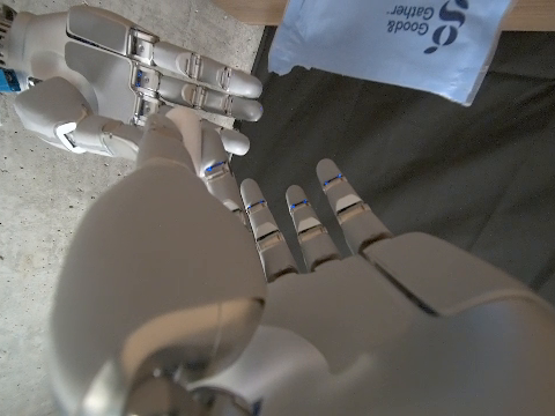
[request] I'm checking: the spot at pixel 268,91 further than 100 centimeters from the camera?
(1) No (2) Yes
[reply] 1
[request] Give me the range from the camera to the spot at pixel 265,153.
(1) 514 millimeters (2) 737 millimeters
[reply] 2
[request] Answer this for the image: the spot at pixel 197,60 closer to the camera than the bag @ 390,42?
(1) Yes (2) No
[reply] 2
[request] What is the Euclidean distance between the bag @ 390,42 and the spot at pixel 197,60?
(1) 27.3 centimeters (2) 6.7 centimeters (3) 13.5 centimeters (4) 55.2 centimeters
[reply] 3
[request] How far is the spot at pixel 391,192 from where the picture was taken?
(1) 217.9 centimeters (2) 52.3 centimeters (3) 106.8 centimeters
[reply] 2
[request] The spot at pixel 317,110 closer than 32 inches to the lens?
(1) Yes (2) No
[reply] 1
